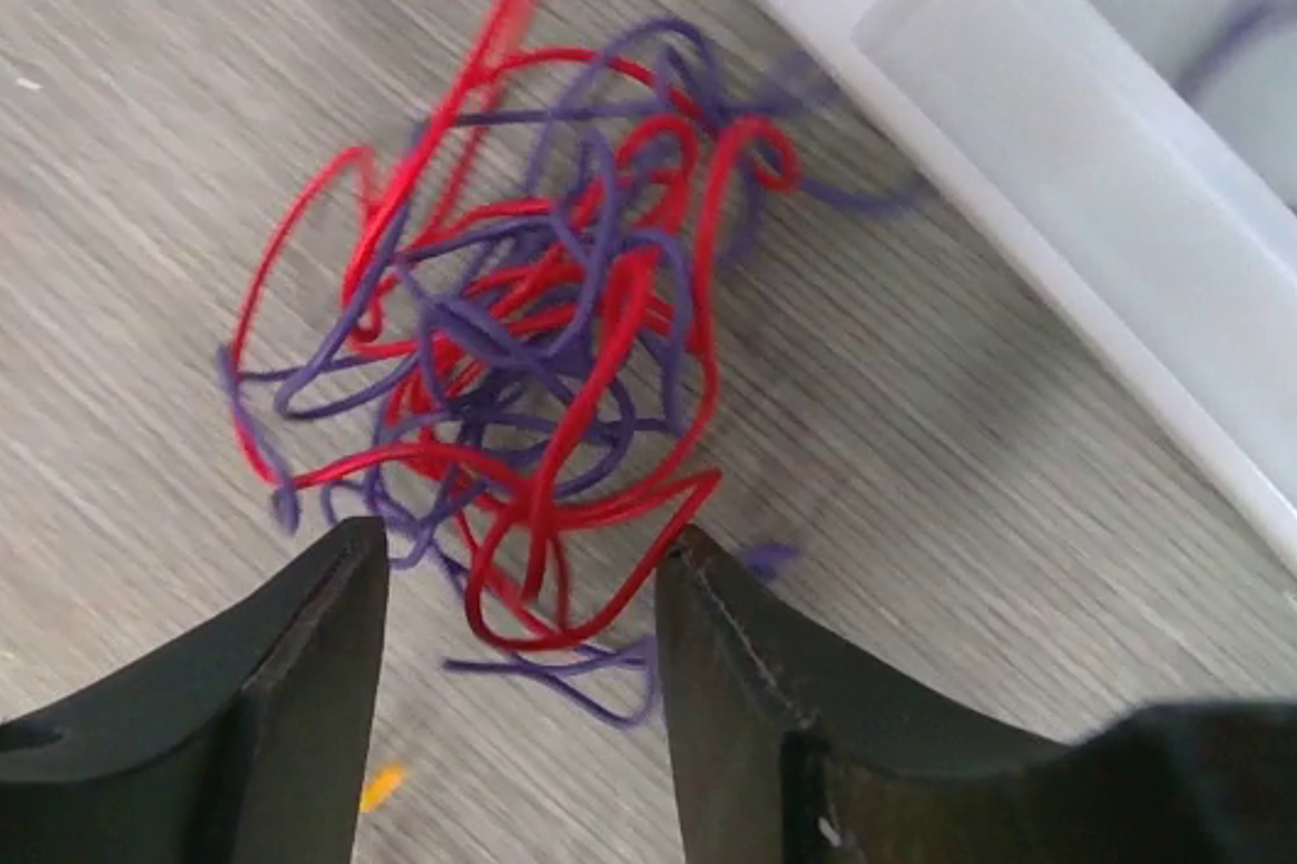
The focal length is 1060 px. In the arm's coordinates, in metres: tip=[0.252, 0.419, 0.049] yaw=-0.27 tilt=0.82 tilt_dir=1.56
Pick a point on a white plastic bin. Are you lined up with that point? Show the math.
White plastic bin: at (1175, 302)
Going straight down, the gripper lands at: (538, 524)
Error right in the picture ~ 0.080 m
Error up in the picture ~ 0.034 m
Picture right, in the arm's axes = (cos(yaw), sin(yaw)) = (cos(-0.27), sin(-0.27)) = (0.964, -0.267)
Picture up, in the arm's axes = (-sin(yaw), cos(yaw)) = (0.267, 0.964)
Move = error right * picture right + error up * picture up = 0.080 * (0.964, -0.267) + 0.034 * (0.267, 0.964) = (0.086, 0.011) m
Goal = tip + move = (0.252, 0.419) + (0.086, 0.011) = (0.338, 0.430) m
Length of the move = sqrt(0.086**2 + 0.011**2) = 0.087 m
Lined up (within 0.02 m)? 0.087 >= 0.02, so no
